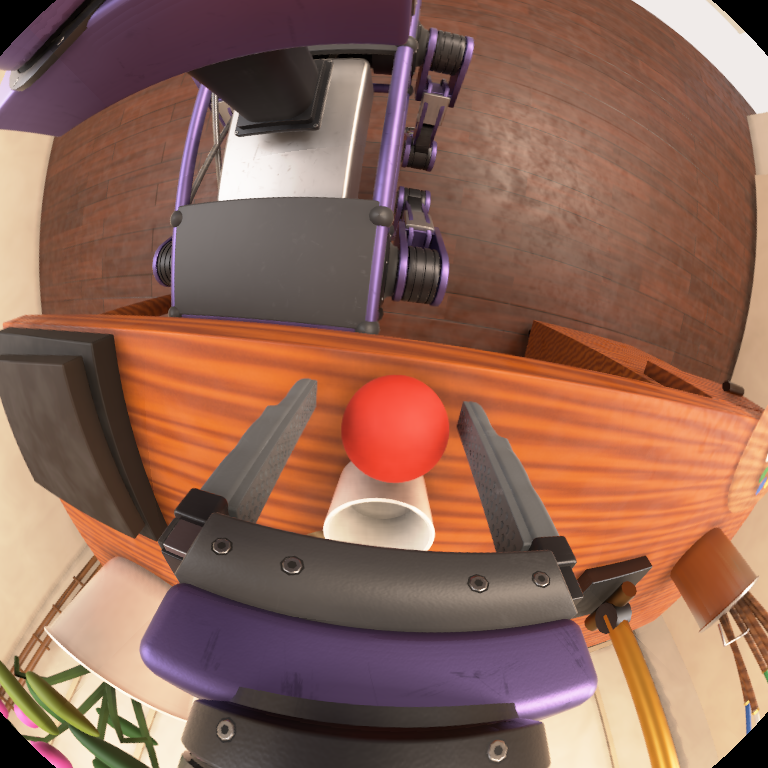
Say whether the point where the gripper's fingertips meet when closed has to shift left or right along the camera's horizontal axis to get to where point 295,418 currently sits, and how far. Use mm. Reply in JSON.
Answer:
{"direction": "left", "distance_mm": 41}

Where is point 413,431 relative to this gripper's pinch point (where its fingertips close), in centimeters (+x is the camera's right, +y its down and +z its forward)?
(1.0, 0.9, -3.9)

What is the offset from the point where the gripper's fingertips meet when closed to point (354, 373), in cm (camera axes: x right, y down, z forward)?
(-2.1, -1.8, 2.1)

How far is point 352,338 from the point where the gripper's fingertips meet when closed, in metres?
0.065

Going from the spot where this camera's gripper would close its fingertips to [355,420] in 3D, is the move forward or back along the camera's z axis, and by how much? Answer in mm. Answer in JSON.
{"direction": "back", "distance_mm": 31}

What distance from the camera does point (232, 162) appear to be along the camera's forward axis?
1.066 feet

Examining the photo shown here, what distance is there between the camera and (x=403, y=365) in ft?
0.611

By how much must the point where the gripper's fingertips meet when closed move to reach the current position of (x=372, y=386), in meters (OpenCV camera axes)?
(-0.008, -0.010, -0.024)

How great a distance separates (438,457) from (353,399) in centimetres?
4.9

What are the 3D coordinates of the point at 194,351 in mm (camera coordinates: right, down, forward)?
(-135, -23, 187)

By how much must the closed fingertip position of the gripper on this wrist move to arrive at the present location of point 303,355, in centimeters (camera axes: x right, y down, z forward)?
(-5.3, -2.9, 1.8)

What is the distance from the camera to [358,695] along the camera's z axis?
0.027 meters

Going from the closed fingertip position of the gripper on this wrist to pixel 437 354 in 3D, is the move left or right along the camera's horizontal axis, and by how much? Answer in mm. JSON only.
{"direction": "right", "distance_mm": 33}

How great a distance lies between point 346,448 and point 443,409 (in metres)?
0.051

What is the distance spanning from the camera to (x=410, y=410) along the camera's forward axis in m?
0.132

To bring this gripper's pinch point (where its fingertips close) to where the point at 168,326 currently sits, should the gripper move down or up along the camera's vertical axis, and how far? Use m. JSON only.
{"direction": "up", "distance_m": 0.057}

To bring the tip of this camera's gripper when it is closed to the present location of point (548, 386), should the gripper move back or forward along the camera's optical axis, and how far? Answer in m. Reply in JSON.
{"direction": "forward", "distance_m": 0.020}

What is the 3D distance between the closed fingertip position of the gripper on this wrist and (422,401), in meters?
0.035

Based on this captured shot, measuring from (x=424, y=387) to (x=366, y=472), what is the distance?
1.95 inches

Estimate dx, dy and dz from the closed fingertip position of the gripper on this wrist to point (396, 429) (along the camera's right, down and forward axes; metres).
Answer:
(0.003, 0.008, -0.039)
